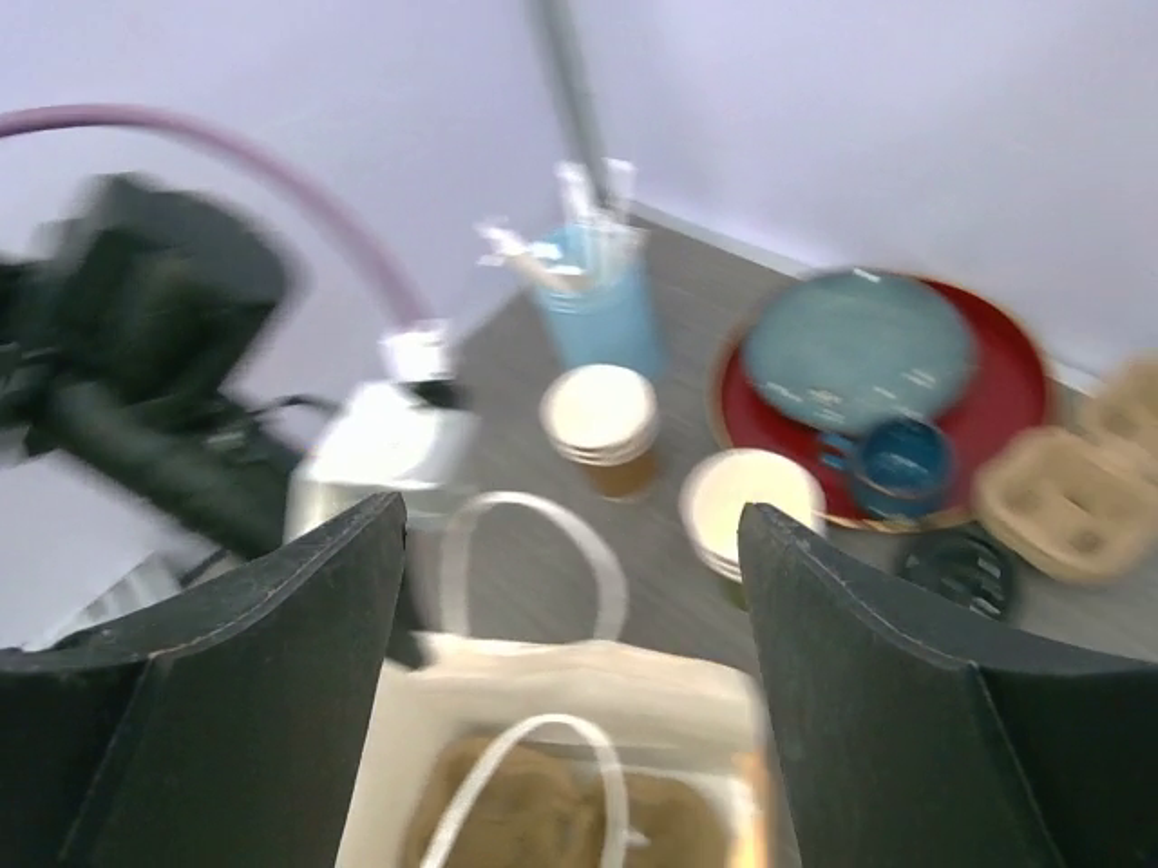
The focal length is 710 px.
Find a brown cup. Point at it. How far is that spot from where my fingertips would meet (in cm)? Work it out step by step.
Where the fingertips would meet: at (568, 518), depth: about 14.9 cm
Brown cup: at (607, 434), depth: about 59.1 cm
Forward = object depth - fingertip depth = 59.1 - 14.9 = 44.2 cm
Right of the fingertips: about 2.4 cm
Down from the fingertips: about -1.7 cm
Straight-line distance = sqrt(forward^2 + right^2 + down^2) = sqrt(44.2^2 + 2.4^2 + (-1.7)^2) = 44.3 cm
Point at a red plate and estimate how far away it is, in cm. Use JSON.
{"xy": [1023, 371], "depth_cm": 64.6}
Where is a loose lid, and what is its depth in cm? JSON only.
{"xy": [959, 570], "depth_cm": 52.3}
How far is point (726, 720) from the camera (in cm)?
35.0
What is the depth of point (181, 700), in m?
0.07
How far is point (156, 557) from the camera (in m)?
0.78
